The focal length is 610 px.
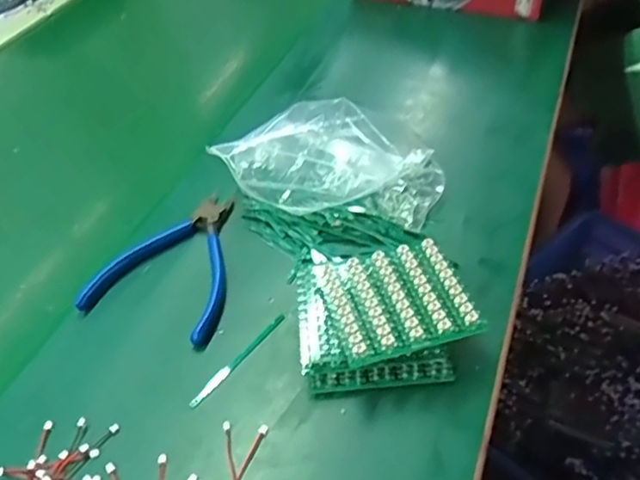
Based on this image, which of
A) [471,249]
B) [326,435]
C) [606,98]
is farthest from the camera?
[606,98]

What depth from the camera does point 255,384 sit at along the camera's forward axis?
387 millimetres

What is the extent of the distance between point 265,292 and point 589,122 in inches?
32.58

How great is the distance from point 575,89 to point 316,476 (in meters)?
0.884

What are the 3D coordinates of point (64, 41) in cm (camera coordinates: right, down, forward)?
(-42.4, -32.9, 100.6)

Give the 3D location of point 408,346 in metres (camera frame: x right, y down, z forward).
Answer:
(0.052, 0.063, 0.360)

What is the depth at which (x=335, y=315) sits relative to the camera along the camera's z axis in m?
0.379

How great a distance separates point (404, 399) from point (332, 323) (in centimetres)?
6.4

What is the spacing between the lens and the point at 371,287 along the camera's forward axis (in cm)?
38.8

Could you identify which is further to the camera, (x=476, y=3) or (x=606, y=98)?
(x=606, y=98)

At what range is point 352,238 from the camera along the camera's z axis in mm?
467

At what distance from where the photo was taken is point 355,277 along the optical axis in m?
0.397

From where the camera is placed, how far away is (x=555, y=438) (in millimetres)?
757

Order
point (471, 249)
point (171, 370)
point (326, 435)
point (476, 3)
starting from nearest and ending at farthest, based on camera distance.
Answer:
1. point (326, 435)
2. point (171, 370)
3. point (471, 249)
4. point (476, 3)

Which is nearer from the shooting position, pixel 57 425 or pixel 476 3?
pixel 57 425

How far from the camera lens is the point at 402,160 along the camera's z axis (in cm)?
49.8

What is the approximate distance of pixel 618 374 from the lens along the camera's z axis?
79.7 centimetres

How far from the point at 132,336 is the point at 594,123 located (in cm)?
90.5

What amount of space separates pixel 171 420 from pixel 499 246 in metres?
0.264

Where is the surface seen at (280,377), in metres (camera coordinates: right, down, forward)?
(-0.026, 0.088, 0.388)

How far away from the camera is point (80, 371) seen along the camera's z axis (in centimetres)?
40.6

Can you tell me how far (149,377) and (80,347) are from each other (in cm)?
6.2

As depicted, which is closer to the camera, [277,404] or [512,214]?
[277,404]
